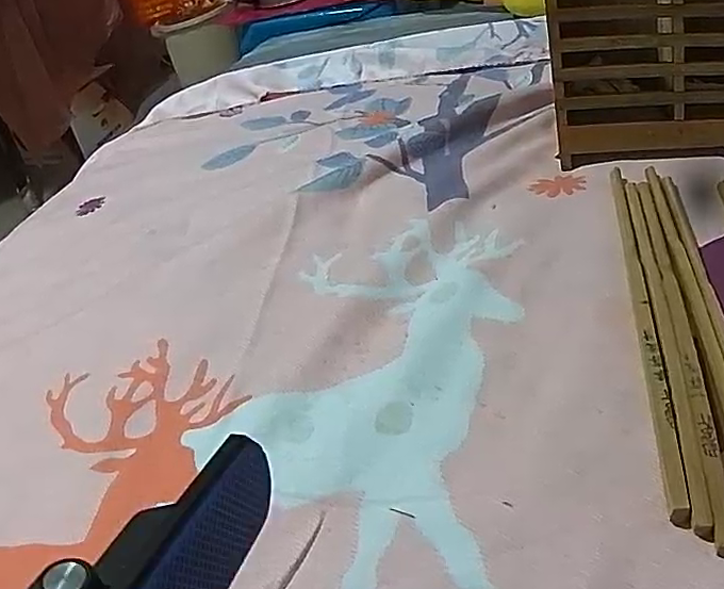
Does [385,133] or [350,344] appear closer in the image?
[350,344]

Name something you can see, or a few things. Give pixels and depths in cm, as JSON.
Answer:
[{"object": "pink deer-print cloth", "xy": [366, 383], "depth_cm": 24.2}, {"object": "slatted wooden holder", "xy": [675, 43], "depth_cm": 29.6}]

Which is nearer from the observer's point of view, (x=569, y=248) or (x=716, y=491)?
(x=716, y=491)

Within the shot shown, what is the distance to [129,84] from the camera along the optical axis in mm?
2111

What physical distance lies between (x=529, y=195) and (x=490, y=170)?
3.9cm

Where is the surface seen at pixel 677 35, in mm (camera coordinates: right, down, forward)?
(159, -137, 293)

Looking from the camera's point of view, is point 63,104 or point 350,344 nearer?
point 350,344

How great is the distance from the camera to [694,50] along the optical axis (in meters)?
0.30

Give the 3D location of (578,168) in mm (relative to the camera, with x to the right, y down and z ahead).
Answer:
(119, -70, 344)

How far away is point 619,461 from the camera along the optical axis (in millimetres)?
185

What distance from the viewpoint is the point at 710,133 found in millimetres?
318

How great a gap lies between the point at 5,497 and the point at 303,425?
0.440 feet

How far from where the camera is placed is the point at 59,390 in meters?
0.28

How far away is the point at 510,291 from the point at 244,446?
17.7cm

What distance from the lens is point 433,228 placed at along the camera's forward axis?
1.043 feet

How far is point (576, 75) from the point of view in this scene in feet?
1.05

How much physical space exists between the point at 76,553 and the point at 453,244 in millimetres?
212

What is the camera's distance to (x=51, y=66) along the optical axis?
1657mm
